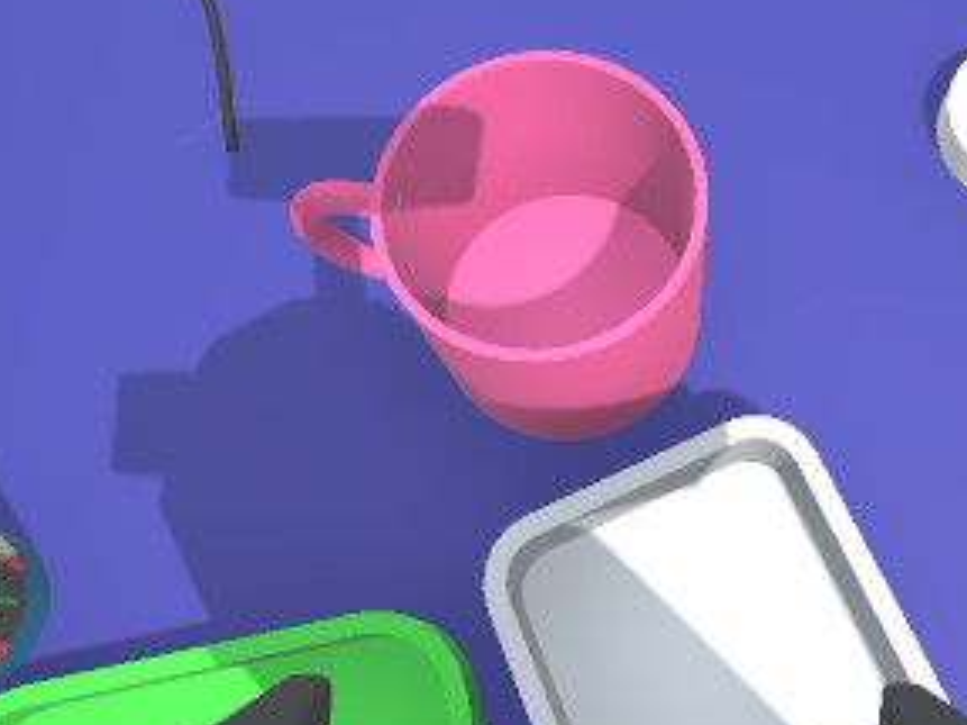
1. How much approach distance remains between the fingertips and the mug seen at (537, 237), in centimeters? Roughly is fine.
~24 centimeters.
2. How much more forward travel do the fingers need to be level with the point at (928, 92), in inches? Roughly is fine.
~10 inches.
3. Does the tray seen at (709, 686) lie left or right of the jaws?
Right.
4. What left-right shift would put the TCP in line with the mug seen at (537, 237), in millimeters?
Left 26 millimeters.
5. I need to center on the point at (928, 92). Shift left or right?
Right.
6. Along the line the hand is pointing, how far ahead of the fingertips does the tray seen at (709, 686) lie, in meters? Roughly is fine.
~0.17 meters.
